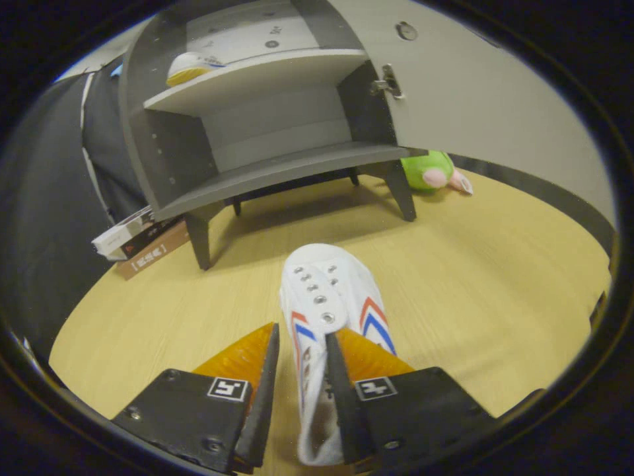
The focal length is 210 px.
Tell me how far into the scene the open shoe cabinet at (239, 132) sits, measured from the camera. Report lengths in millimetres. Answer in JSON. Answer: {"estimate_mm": 396}
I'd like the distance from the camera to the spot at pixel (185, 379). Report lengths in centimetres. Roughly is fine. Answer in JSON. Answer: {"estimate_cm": 6}
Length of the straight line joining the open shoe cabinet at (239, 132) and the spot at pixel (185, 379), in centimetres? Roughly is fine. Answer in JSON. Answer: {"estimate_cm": 49}
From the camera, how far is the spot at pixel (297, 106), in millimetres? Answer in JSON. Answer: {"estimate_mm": 382}
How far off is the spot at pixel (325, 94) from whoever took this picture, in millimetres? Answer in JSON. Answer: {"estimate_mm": 372}
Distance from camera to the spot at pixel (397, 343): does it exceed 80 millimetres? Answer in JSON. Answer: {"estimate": true}
